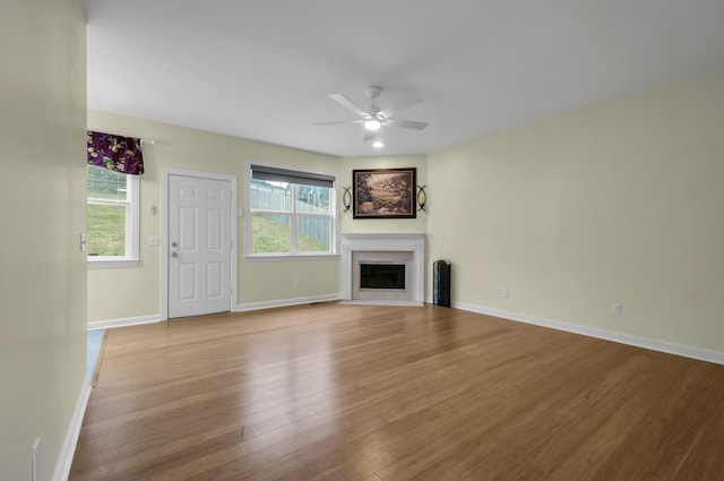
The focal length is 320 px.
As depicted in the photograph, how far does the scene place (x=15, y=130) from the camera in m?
1.01

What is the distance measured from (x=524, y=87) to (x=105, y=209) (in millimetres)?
5126

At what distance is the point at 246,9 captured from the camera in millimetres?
2207

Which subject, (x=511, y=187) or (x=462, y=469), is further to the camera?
(x=511, y=187)

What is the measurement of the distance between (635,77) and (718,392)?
2821mm

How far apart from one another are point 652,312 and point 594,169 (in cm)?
168

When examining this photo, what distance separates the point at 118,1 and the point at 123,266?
120 inches

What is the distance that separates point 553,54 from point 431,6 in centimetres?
128

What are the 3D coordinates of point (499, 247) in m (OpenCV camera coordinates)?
(2.05, 0.10, 4.72)

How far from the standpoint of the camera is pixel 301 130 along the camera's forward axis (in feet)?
15.0

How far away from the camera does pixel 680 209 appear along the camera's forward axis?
10.3ft

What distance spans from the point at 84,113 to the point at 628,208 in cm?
511

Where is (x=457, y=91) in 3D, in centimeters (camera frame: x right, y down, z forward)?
(102, -159, 337)

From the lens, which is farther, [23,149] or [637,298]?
[637,298]

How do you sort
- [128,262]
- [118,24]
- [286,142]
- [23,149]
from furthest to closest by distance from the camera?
[286,142] → [128,262] → [118,24] → [23,149]

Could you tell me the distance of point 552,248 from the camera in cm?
411

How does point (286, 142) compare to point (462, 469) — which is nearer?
point (462, 469)

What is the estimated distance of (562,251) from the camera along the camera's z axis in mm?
4008

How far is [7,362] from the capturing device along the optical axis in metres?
0.93

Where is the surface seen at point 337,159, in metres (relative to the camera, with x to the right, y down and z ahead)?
(-0.46, -1.54, 5.97)

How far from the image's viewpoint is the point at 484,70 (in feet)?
9.73

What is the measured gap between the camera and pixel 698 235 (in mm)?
3043

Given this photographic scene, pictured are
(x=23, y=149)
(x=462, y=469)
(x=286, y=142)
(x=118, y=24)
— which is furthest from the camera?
(x=286, y=142)
